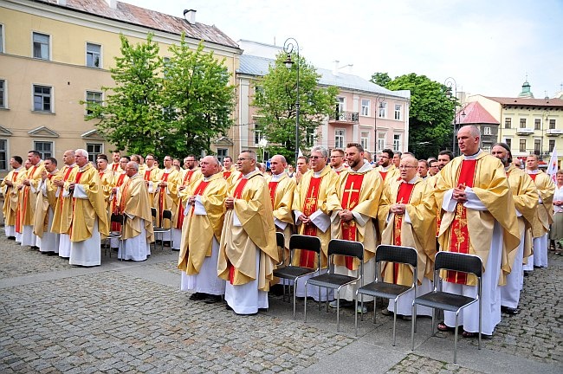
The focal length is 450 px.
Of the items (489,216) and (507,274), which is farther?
(507,274)

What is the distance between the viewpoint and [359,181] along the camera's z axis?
6727 mm

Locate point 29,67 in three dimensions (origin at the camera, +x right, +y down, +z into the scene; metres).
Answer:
(-13.57, -6.47, 24.44)

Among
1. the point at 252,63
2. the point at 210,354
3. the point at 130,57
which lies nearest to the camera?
the point at 210,354

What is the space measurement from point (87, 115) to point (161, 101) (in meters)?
4.57

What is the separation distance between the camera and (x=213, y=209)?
6859 millimetres

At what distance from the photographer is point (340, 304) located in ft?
22.4

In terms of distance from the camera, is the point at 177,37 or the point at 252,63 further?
the point at 252,63

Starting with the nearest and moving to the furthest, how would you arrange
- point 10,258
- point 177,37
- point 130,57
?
point 10,258 < point 130,57 < point 177,37

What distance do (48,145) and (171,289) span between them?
2195 centimetres

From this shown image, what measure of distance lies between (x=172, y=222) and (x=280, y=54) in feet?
77.2

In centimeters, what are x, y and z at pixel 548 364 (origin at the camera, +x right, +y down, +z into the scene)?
(273, 181, 462)

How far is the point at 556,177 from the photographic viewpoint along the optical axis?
11.9m

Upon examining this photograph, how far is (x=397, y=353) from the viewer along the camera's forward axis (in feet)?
16.1

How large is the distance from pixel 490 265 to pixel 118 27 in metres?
27.9

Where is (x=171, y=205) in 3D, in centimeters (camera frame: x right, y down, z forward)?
(-308, 52, 1264)

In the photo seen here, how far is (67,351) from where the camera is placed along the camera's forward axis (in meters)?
4.93

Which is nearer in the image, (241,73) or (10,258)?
(10,258)

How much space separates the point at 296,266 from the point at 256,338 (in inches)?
66.6

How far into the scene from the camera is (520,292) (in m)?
7.23

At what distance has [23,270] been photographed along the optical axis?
8898mm

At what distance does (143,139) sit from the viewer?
25.1 m

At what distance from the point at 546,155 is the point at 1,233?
6515 centimetres
